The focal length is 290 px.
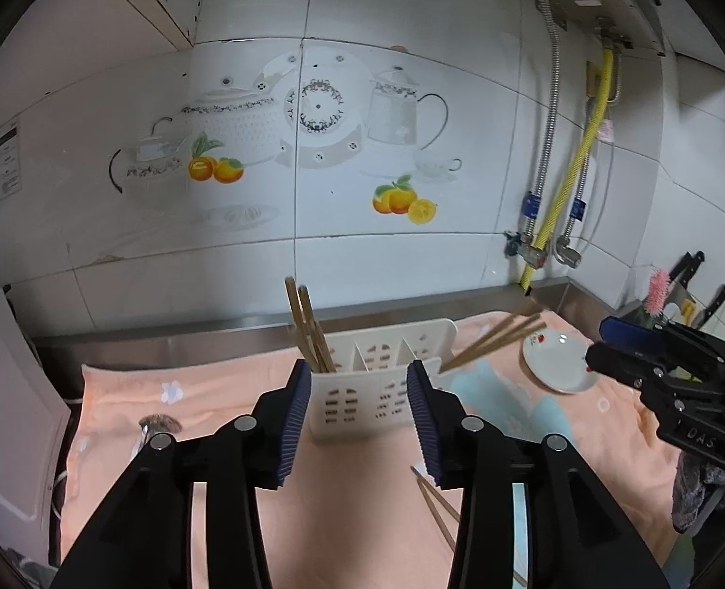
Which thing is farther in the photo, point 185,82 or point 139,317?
point 139,317

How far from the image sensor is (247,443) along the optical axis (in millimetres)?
71

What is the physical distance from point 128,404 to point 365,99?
543 millimetres

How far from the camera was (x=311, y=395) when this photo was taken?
297 millimetres

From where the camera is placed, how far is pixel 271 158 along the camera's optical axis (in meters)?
0.29

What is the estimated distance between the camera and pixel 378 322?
439 mm

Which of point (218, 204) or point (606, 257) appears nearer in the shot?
point (218, 204)

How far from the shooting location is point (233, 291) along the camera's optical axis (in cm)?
36.3

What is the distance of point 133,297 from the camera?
309 millimetres

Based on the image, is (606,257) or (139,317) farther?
(606,257)

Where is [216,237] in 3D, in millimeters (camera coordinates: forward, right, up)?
(318, -176, 69)

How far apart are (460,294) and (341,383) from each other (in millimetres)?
296

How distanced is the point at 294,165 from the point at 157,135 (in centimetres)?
16.9

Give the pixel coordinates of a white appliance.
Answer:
[4,414]

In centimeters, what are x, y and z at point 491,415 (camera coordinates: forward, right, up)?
(40.7, 20.6, -19.2)

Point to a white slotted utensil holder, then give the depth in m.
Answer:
(375, 381), 0.298 m

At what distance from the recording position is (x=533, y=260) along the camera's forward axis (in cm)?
43.4

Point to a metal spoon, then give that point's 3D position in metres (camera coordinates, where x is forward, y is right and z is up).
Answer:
(153, 425), at (0.287, -0.277, -0.176)

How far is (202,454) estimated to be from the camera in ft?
0.21

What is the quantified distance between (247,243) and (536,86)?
1.703 ft
